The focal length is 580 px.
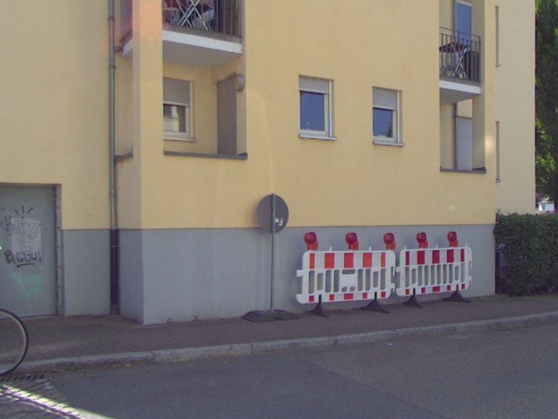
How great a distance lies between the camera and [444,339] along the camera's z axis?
8.16m

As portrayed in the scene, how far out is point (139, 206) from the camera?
28.1ft

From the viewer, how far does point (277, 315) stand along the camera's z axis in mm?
9186

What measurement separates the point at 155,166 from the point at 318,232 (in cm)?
307

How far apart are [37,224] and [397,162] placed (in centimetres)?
643

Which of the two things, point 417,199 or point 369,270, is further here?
point 417,199

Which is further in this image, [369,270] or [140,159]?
[369,270]

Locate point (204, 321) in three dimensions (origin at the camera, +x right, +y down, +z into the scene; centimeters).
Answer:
(-112, 162, 880)

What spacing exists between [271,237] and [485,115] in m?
5.84

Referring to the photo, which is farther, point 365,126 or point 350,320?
point 365,126

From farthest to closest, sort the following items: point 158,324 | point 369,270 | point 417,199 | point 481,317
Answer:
point 417,199
point 369,270
point 481,317
point 158,324

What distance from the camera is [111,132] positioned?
380 inches

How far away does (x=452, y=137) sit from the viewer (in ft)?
44.9

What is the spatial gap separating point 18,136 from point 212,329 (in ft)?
13.3

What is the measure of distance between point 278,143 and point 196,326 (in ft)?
10.5

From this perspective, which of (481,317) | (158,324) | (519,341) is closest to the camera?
(519,341)

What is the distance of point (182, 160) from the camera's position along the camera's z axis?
8894 millimetres

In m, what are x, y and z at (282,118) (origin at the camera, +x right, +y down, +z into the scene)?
(0.06, -1.46, 9.81)

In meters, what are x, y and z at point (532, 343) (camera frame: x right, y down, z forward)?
(3.40, 1.73, 7.65)

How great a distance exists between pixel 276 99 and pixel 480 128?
5113 mm

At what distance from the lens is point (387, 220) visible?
36.1 ft

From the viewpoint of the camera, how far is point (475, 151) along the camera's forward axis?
12505 millimetres

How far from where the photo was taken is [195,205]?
29.5ft
